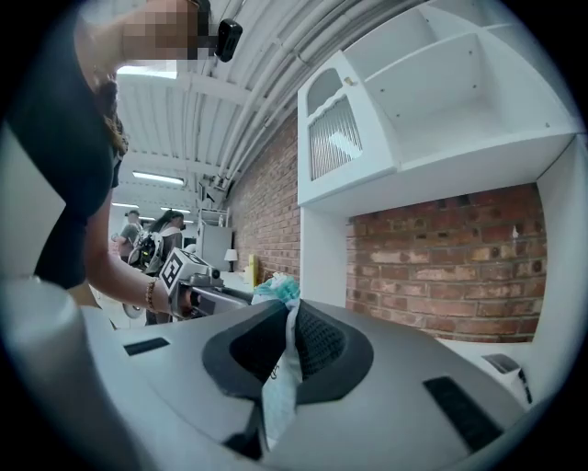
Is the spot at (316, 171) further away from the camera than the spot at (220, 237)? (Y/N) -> N
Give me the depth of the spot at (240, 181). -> 8.5 ft
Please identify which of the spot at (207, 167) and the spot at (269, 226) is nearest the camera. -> the spot at (269, 226)
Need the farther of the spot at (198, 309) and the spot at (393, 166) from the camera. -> the spot at (393, 166)
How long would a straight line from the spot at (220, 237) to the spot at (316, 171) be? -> 7.5 ft
